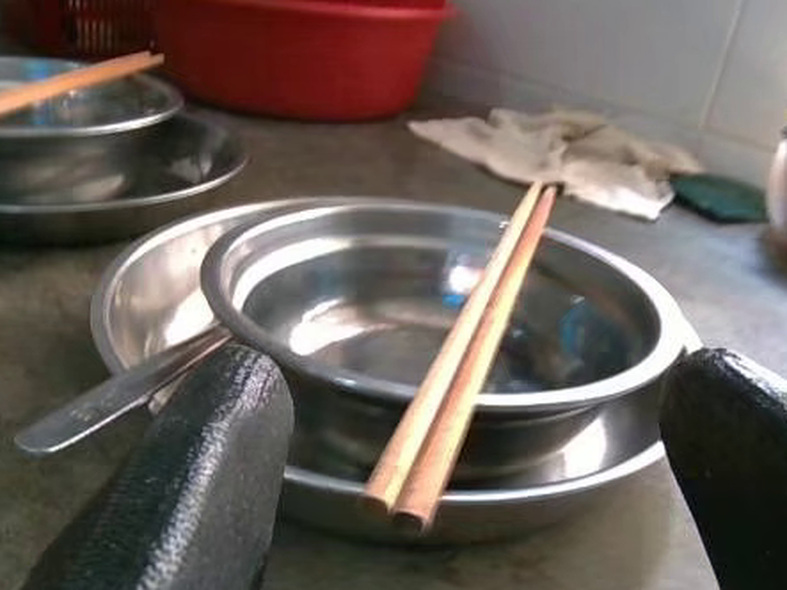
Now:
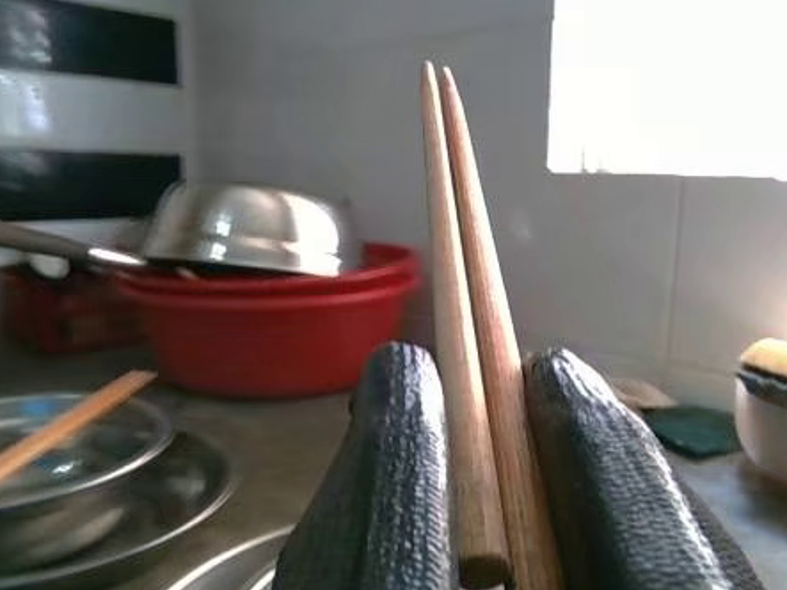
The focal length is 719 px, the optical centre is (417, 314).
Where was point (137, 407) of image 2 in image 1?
[144, 84]
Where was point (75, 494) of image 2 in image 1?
[78, 141]
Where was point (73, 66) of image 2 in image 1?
out of view
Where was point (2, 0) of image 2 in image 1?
out of view
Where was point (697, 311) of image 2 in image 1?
[750, 75]
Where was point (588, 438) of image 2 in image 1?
on the gripper
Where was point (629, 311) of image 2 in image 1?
[676, 70]
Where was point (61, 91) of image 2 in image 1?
out of view
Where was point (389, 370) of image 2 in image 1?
on the gripper
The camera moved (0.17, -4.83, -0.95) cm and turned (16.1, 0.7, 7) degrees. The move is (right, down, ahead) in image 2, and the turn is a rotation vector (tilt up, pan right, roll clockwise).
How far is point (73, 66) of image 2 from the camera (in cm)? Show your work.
In image 1: out of view, so can't triangulate
Depth by eye ≈ 88.3 cm
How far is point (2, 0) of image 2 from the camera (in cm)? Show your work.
In image 1: out of view, so can't triangulate
Depth by eye ≈ 82.7 cm
